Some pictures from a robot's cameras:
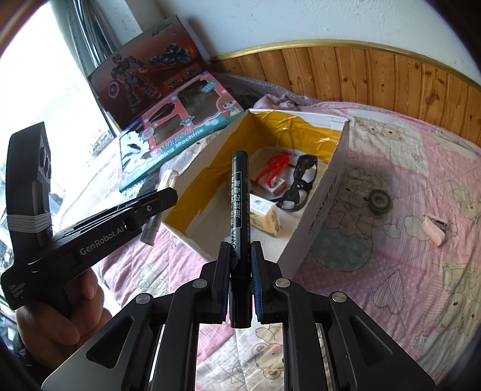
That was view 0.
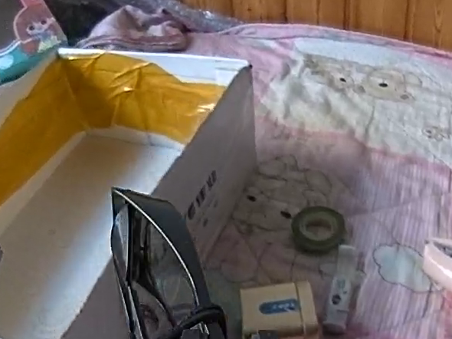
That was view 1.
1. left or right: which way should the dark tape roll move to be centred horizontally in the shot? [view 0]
Left
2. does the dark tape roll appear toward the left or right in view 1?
Right
